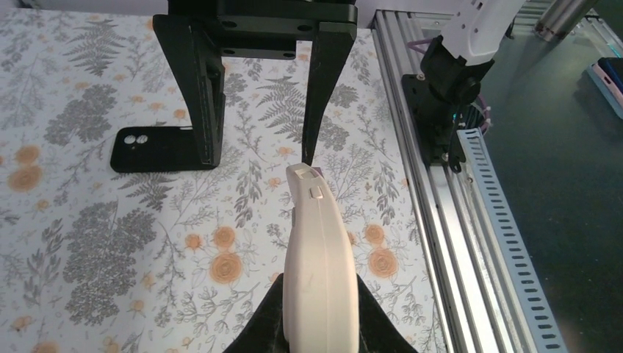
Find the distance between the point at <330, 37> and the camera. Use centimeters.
Approximately 16.0 centimeters.
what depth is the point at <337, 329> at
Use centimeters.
That's 6.3 centimeters.
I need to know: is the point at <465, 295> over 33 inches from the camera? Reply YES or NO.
NO
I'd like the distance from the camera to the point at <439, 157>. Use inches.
Roughly 20.0 inches.
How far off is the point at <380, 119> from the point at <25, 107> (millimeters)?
About 568 millimeters.
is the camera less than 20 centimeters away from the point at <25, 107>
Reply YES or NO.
NO
